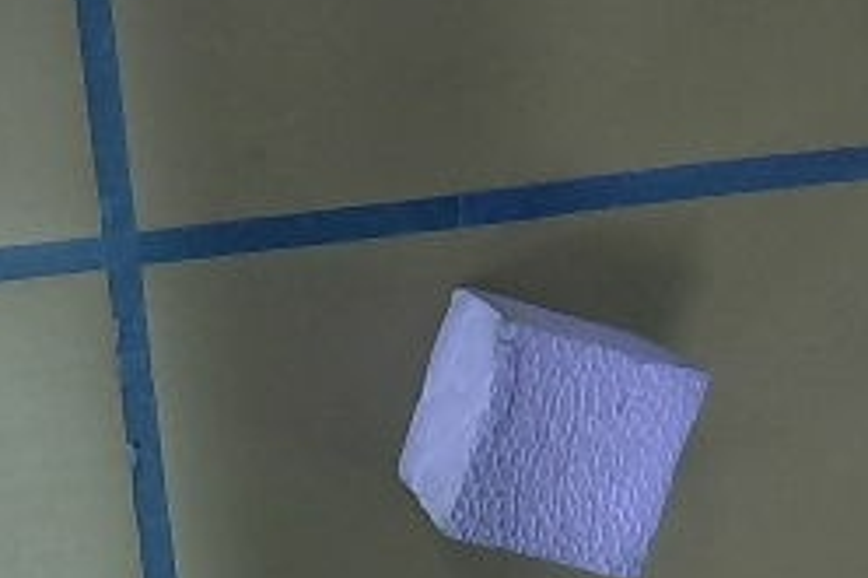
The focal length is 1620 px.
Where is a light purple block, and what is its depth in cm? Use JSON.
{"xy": [547, 436], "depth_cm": 41.6}
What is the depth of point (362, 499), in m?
0.483
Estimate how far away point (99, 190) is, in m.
0.459
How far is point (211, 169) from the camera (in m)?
0.459
